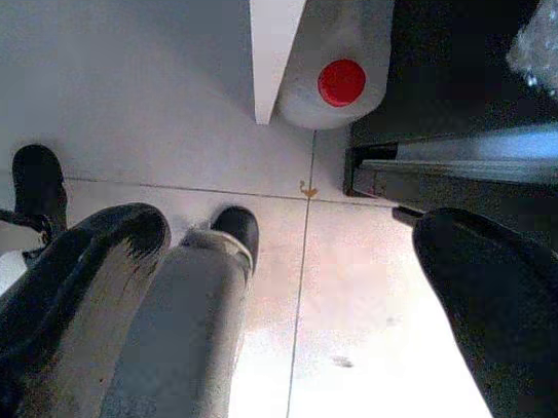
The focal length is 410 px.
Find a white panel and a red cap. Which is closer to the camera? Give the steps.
White panel: pixel (282, 7), depth ≈ 16.3 cm
Red cap: pixel (342, 83), depth ≈ 40.6 cm
Depths: 16.3 < 40.6
Closer to the camera: white panel
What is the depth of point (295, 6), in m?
0.159
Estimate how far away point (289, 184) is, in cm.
61.3
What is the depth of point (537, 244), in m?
0.075
